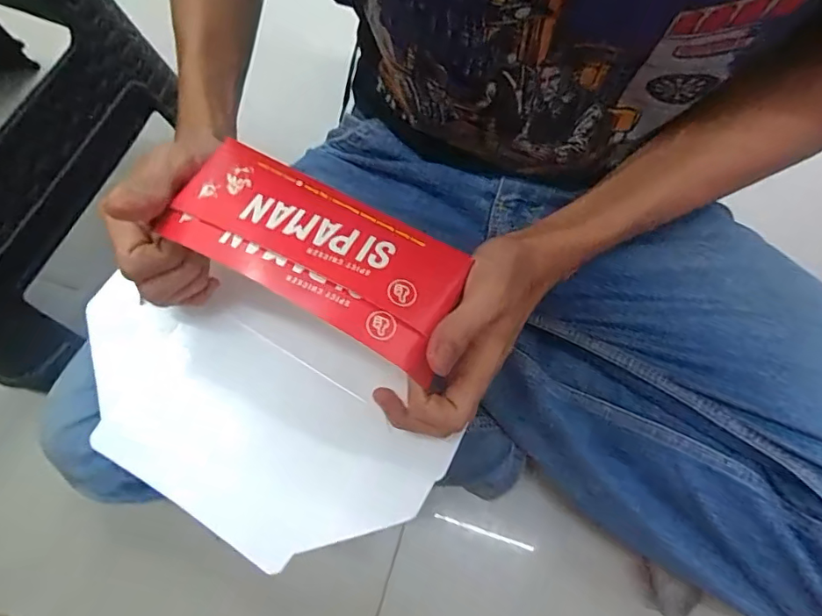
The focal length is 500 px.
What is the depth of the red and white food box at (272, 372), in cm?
31.6
